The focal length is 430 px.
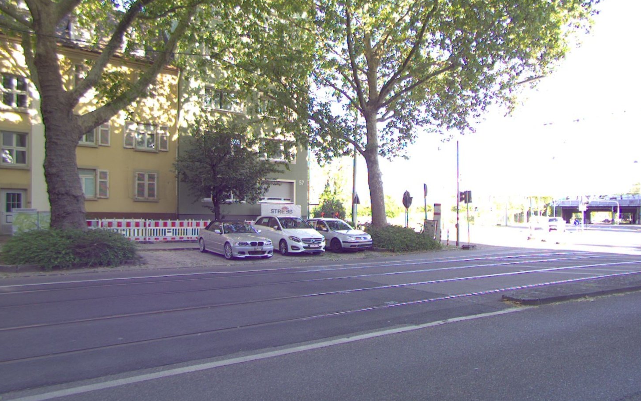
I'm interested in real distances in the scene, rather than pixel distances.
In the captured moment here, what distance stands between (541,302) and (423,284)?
2169mm

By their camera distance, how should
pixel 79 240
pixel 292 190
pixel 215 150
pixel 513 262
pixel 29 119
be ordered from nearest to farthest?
pixel 79 240, pixel 513 262, pixel 29 119, pixel 215 150, pixel 292 190

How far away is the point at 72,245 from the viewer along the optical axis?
1233cm

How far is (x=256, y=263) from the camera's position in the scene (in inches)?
518

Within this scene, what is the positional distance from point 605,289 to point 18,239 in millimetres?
14865

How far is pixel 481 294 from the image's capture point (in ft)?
26.3

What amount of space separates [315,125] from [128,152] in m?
12.6

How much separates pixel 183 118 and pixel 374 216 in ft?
45.2

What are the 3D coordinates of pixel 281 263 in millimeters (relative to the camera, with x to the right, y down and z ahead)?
(-1182, 1800, 12843)

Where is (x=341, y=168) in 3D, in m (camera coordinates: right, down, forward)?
(3.10, -4.47, 64.59)

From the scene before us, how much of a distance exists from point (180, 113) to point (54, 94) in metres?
13.9

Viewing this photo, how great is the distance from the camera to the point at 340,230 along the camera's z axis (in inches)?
740

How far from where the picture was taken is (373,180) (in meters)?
22.5

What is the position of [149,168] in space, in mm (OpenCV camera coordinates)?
(-10567, -1877, 26276)

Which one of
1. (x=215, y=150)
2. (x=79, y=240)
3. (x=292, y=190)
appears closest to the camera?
(x=79, y=240)

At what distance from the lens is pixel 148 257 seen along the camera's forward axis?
14.3m

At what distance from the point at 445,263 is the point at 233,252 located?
7.05 metres

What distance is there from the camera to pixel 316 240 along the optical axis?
17241mm

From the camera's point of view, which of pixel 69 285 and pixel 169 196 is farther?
pixel 169 196

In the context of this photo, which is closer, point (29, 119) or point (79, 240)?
point (79, 240)

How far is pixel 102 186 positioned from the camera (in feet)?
80.8

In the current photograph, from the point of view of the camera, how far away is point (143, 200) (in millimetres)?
26025

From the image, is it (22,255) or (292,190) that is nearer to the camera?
(22,255)
